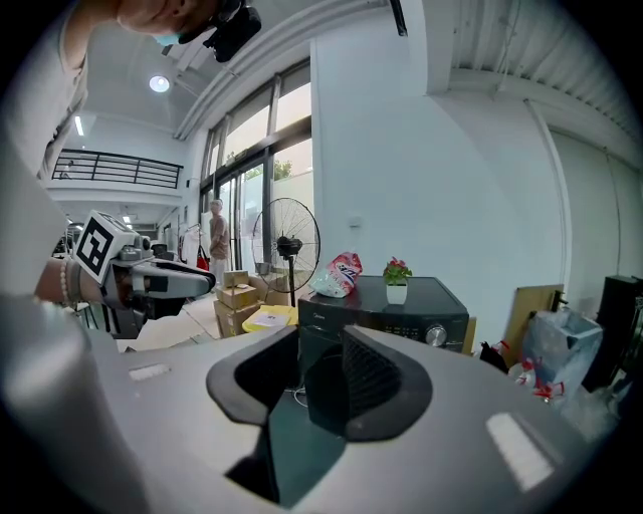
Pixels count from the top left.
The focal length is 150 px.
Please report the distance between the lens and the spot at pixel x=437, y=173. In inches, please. 33.3 inches
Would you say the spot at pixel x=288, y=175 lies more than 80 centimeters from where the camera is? yes
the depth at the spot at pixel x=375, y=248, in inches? 44.4 inches
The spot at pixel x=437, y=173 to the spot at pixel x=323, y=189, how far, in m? 0.928 meters
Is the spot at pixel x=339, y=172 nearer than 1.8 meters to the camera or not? yes
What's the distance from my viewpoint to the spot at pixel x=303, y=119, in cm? 157.9 centimeters
